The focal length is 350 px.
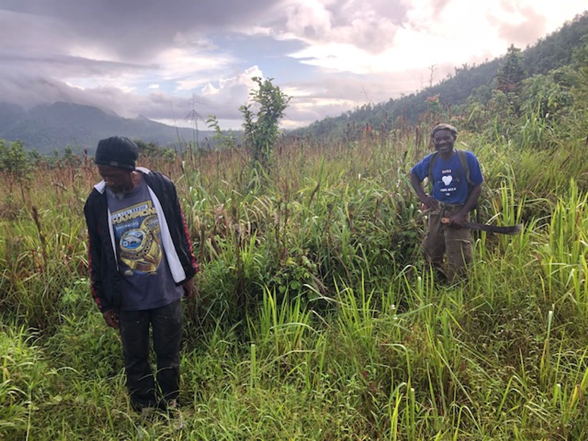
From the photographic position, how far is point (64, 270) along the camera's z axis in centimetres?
325

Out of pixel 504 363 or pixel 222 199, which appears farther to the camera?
pixel 222 199

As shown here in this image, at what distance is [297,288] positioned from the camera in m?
2.87

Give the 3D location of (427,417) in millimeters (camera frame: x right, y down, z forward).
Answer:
(689, 1022, 1813)

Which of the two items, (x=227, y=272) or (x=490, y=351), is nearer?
(x=490, y=351)

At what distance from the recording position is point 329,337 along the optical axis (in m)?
2.43

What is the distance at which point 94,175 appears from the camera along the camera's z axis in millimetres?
5230

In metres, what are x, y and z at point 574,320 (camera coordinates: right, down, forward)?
(1.76, 0.63, 2.20)

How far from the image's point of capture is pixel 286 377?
218 cm

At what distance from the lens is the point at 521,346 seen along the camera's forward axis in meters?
2.16

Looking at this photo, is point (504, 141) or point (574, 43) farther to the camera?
point (574, 43)

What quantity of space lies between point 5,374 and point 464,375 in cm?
275

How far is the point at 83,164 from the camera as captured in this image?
17.6ft

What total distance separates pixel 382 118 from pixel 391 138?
5.89 feet

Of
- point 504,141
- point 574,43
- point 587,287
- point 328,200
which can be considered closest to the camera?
point 587,287

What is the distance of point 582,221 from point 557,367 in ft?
4.85

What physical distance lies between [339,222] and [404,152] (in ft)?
5.71

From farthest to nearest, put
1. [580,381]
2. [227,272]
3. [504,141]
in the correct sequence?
[504,141]
[227,272]
[580,381]

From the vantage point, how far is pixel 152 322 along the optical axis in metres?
2.25

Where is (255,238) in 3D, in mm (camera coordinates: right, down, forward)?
(-363, 174, 3312)

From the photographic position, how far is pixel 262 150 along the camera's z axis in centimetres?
518

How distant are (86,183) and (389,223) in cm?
437

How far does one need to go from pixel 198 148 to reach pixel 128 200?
259 cm
